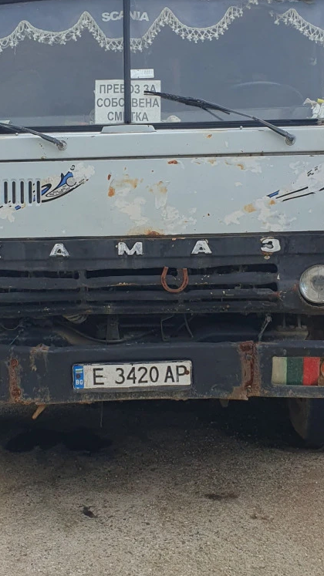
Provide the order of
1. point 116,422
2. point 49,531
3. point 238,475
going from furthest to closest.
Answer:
point 116,422 → point 238,475 → point 49,531

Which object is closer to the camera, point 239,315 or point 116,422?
point 239,315

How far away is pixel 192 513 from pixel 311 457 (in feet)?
3.15

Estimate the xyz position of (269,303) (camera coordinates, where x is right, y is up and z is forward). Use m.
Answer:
(0.47, -0.07, 3.49)

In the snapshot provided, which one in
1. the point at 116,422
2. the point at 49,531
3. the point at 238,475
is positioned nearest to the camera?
the point at 49,531

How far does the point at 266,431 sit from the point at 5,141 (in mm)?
2319

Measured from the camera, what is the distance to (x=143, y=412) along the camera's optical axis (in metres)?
5.13

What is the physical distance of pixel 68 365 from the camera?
11.3ft

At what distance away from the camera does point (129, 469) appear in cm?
411

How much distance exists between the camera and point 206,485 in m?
3.89

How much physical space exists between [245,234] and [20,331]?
1126 mm

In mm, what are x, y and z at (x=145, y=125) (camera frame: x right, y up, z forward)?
(-75, 736, 3534)

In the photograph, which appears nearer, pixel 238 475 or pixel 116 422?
pixel 238 475

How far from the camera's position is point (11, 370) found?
3481mm

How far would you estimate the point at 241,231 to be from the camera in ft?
11.3

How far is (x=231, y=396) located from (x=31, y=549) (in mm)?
1049

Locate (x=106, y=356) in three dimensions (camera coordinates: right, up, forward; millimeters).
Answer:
(-244, -297, 3465)

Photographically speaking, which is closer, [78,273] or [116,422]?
[78,273]

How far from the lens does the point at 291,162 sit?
3.43 meters

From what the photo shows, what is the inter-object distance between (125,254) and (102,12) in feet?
3.89

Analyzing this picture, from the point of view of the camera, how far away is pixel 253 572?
3045 mm

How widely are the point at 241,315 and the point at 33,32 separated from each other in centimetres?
167

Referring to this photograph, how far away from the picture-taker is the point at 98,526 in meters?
3.46
